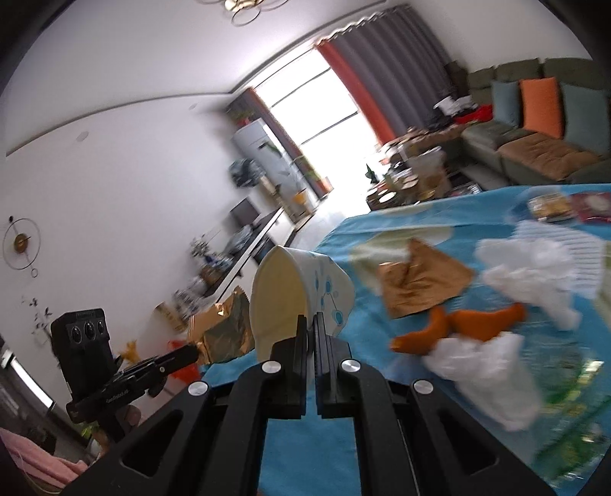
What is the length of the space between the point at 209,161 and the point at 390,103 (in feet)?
8.057

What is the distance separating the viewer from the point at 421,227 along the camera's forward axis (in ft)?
0.970

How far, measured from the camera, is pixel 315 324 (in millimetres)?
114

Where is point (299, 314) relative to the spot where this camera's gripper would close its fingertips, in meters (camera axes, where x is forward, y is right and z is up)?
(-0.007, -0.006, 0.010)

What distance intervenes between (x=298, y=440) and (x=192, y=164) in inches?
108.75

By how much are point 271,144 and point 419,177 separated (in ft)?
8.325

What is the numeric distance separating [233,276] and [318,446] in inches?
72.67

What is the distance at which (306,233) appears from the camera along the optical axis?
274.1 centimetres

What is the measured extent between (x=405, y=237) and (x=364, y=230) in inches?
3.82

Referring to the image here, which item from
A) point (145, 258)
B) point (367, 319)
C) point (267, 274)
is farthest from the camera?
point (145, 258)

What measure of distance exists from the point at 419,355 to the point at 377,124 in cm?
329.5

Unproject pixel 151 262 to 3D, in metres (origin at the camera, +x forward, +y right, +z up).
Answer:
(1.597, -1.277, 0.014)

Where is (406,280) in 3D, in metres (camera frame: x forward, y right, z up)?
(0.216, 0.096, -0.016)

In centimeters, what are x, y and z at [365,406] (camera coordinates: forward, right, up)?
(5.8, 1.7, -4.2)

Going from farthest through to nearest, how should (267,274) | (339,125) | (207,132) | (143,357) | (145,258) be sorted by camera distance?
(339,125), (207,132), (145,258), (143,357), (267,274)

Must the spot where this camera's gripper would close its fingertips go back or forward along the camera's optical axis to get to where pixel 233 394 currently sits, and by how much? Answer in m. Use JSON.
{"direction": "back", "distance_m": 0.066}

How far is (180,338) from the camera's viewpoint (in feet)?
4.907

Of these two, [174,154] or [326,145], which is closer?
[174,154]

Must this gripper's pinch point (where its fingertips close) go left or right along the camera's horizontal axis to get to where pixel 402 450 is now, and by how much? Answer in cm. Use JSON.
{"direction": "right", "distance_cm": 2.2}

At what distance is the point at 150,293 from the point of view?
4.964 ft

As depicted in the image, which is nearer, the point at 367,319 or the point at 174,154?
the point at 367,319

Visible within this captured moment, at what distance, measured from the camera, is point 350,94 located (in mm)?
2506

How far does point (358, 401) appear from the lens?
0.210 ft

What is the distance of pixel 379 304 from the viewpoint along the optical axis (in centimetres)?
23.7

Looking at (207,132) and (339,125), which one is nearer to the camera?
(207,132)

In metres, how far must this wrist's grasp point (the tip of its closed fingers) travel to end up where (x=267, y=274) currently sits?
0.039

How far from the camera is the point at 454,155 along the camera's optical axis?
1.602m
